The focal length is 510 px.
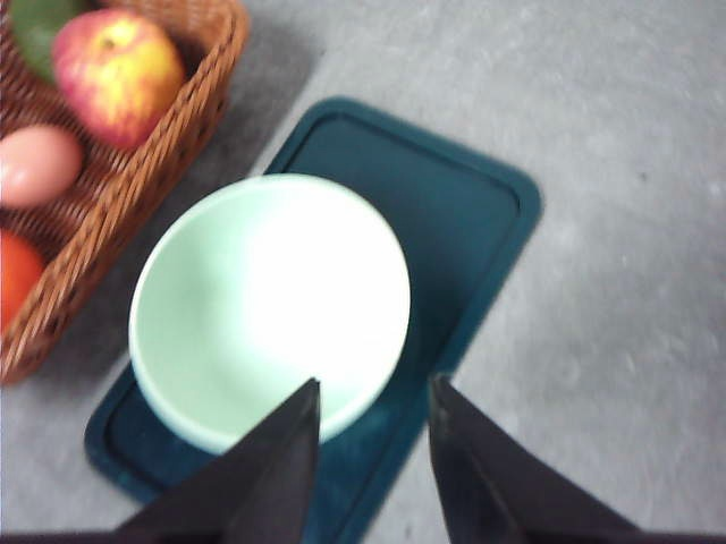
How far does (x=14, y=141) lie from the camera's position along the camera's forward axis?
0.984 feet

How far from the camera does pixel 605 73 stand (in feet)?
1.07

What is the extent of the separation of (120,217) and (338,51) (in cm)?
18.6

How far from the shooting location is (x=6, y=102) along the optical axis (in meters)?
0.35

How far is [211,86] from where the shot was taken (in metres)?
0.29

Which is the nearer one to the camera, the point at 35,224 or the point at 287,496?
the point at 287,496

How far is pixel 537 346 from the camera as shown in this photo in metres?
0.28

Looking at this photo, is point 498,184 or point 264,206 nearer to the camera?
point 264,206

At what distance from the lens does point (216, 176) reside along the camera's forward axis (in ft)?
1.11

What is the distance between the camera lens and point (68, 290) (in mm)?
260

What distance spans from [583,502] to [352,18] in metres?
0.36

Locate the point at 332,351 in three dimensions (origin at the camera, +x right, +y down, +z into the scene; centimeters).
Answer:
(-2.2, 4.4, 27.9)

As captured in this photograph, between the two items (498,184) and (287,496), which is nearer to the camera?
(287,496)

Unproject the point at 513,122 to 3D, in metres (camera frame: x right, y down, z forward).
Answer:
(0.088, -0.093, 0.324)

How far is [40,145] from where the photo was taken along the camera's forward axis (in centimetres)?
30.4

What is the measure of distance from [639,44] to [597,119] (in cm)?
6.2

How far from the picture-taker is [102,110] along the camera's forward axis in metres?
0.28

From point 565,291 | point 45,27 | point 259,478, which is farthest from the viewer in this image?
point 45,27

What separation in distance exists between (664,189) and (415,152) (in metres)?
0.15

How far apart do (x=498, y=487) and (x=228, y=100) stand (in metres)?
0.33

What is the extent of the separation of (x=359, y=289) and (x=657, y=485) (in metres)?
0.17

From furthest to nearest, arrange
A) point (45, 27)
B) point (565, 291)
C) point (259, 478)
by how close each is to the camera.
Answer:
point (45, 27) > point (565, 291) > point (259, 478)

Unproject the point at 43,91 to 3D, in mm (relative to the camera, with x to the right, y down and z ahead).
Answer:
(-231, -126, 362)
